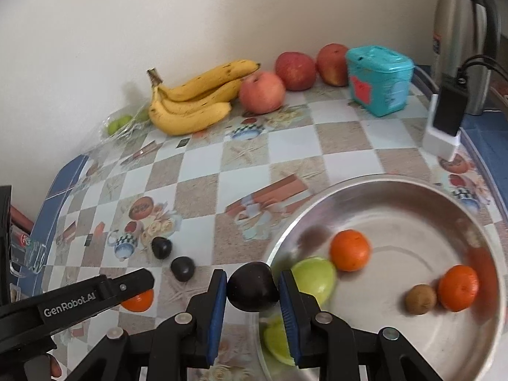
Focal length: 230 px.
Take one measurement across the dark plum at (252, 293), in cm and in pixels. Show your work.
Physical span: about 2.8 cm
Edges: (242, 265), (259, 312)
Apparent span = sqrt((259 - 242)^2 + (312 - 265)^2) = 50 px
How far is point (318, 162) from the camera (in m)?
0.25
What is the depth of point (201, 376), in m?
0.17
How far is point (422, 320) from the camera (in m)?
0.14
